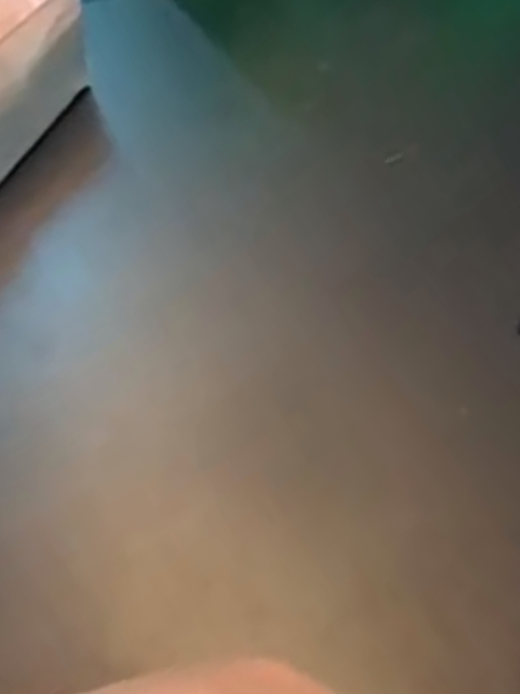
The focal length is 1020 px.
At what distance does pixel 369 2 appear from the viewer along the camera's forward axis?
1.759 feet

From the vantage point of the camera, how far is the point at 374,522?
29.4 cm

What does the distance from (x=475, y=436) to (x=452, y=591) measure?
52 mm

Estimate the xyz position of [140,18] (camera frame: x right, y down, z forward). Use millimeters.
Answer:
(-60, -164, 500)

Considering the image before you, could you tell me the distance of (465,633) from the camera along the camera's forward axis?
0.906 ft

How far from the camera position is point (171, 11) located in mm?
506

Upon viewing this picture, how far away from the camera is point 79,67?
1.413 ft

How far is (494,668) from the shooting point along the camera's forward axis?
0.887ft

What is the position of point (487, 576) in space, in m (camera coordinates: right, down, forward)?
(0.064, 0.064, 0.287)

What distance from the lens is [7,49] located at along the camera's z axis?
0.379m

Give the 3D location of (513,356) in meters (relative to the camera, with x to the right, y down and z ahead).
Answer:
(0.084, 0.003, 0.336)

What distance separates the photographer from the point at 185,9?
50.9 centimetres

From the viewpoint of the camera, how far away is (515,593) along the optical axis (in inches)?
11.20
